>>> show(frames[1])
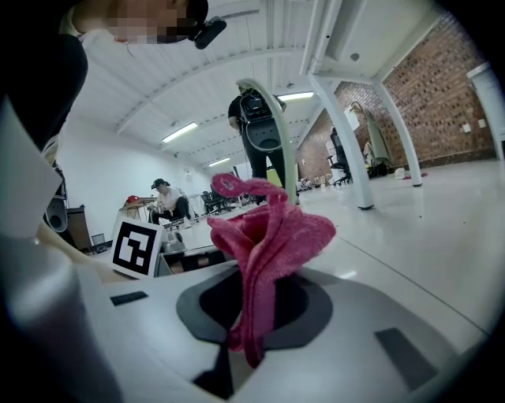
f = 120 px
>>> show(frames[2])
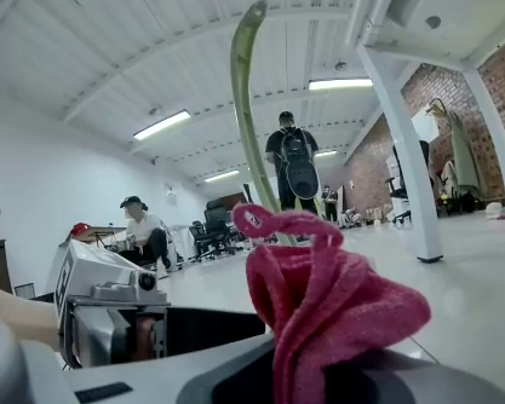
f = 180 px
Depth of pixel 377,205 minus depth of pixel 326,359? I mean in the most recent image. Approximately 421 cm
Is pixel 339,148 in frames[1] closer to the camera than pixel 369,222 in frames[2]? Yes
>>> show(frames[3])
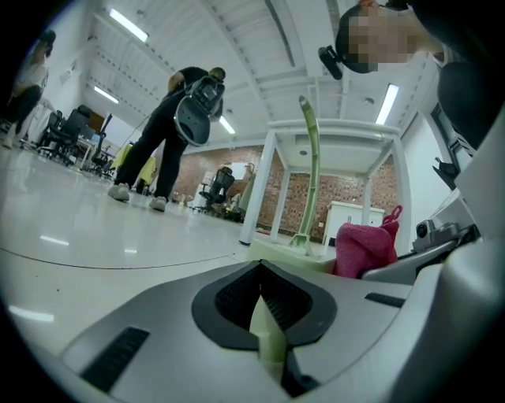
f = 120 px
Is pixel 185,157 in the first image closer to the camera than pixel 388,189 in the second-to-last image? No
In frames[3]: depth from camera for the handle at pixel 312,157 Approximately 20 cm
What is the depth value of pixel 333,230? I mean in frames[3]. Approximately 181 cm
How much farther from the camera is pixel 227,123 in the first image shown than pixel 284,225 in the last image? 91 cm
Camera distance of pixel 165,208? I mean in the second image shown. Approximately 478 cm
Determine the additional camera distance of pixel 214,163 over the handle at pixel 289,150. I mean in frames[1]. Approximately 562 cm
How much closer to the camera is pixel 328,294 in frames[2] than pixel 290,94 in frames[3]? 198 cm
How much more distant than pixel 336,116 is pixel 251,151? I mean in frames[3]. Approximately 143 cm
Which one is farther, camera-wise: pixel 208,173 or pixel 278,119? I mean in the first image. Pixel 208,173
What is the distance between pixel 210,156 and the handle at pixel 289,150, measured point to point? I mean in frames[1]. Approximately 624 cm
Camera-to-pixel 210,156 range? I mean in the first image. Approximately 552 cm
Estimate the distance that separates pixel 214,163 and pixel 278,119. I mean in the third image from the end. Approximately 629 cm
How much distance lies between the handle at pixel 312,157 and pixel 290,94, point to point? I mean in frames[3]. Approximately 298 cm
